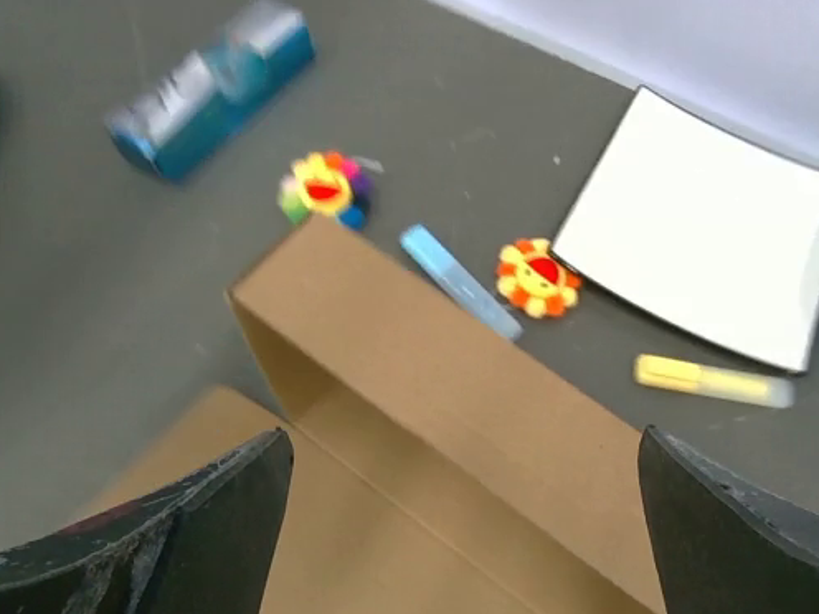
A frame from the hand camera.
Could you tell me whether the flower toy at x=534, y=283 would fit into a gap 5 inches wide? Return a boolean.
True
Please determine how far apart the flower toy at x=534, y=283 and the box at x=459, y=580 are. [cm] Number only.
22.1
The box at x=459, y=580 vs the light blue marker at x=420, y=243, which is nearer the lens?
box
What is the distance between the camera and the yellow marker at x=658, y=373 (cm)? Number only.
47.6
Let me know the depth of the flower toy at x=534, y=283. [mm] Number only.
494
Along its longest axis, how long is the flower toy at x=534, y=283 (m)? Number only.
0.069
